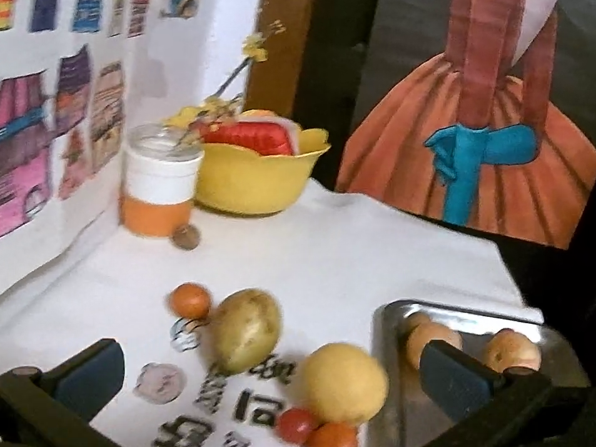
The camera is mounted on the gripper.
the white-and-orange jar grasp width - 3.1 inches.
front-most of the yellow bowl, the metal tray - The metal tray.
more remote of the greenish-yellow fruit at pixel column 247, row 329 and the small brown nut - The small brown nut.
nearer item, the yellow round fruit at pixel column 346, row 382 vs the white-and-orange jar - The yellow round fruit.
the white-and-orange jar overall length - 4.9 inches.
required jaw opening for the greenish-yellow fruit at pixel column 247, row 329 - 2.2 inches.
